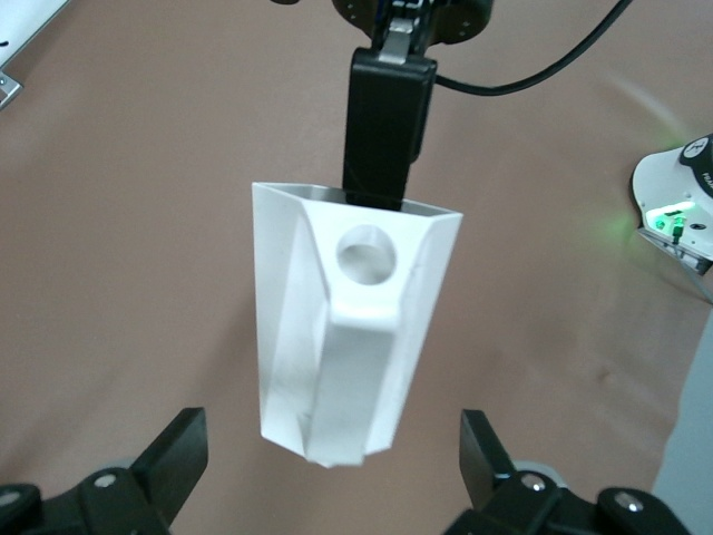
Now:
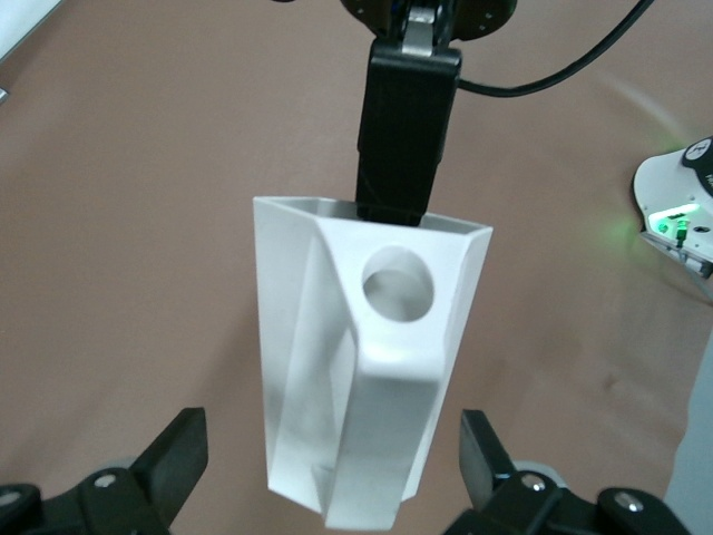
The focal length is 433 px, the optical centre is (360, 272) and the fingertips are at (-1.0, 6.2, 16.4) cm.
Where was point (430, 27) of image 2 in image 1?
[408, 36]
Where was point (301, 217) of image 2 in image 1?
[290, 199]
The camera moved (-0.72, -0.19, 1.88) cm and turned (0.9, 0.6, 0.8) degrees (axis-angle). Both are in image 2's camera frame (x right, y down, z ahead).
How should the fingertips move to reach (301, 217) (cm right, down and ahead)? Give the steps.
Match in image 1: (290, 199)
Lens distortion: small, but there's too little parallax to triangulate reliably
Depth by eye ≈ 16.6 cm
Right of the camera = (x - centre x) · depth / focal length = (301 - 360) · 16.6 / 433 = -2.3 cm
Down from the camera = (y - centre y) · depth / focal length = (217 - 272) · 16.6 / 433 = -2.1 cm
From the fingertips = (right, down, depth) - fingertips = (-2.3, -2.1, 16.6) - (-1.0, 6.2, 16.4) = (-1.3, -8.3, 0.2) cm
Would the fingertips close on that exact spot? no
